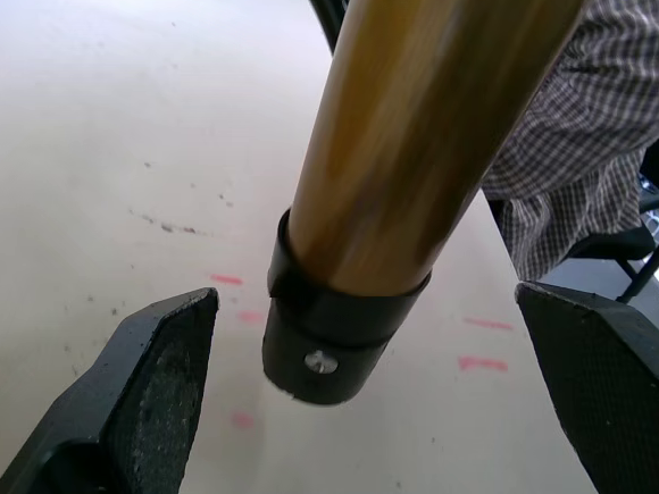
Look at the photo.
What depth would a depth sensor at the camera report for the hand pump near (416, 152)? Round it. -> 0.07 metres.
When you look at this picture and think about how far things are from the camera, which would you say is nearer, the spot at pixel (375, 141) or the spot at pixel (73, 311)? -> The spot at pixel (375, 141).
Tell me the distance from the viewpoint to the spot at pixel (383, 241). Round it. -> 0.08 metres.
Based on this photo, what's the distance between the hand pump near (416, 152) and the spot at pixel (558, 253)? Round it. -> 0.81 metres.
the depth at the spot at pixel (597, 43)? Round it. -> 0.55 metres.
